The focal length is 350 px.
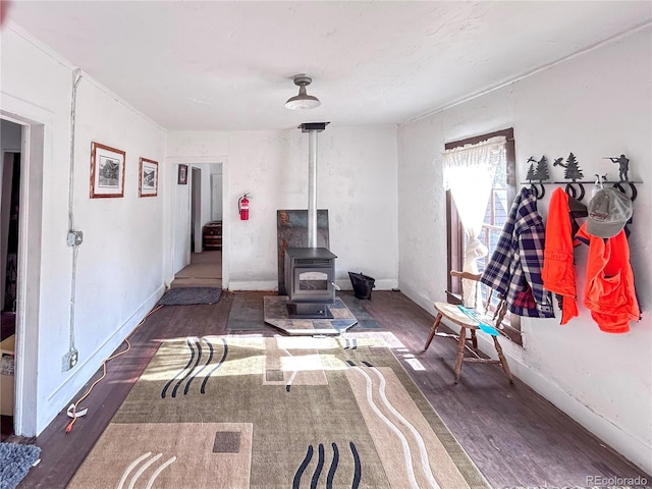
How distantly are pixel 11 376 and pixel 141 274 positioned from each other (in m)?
1.89

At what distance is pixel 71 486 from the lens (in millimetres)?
1613

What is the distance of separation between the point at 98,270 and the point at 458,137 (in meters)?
3.48

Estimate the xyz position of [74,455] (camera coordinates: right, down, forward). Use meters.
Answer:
(-1.32, 1.11, 1.83)

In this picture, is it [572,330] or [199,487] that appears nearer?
[199,487]

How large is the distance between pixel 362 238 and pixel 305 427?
10.9ft

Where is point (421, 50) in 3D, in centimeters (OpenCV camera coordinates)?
(61, -124, 222)

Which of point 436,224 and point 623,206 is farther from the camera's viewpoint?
point 436,224

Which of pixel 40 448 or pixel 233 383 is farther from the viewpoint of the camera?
pixel 233 383

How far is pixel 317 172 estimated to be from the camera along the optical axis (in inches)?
195

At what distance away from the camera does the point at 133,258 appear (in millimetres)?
3688

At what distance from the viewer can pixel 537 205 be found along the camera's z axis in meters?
2.44

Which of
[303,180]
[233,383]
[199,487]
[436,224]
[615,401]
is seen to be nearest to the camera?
[199,487]

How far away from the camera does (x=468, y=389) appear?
2.50m

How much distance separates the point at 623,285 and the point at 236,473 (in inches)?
85.4

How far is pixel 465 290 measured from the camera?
3.13 meters

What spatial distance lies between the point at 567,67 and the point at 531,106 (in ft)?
1.11

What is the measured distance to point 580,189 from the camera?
7.02ft

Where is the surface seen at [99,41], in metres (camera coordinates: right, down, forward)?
(-1.32, -1.19, 2.03)

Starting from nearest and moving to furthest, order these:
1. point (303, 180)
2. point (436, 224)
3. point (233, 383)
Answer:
point (233, 383)
point (436, 224)
point (303, 180)

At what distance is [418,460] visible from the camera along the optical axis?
1.80m

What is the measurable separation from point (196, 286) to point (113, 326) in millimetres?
1994

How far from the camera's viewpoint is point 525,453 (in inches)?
73.5
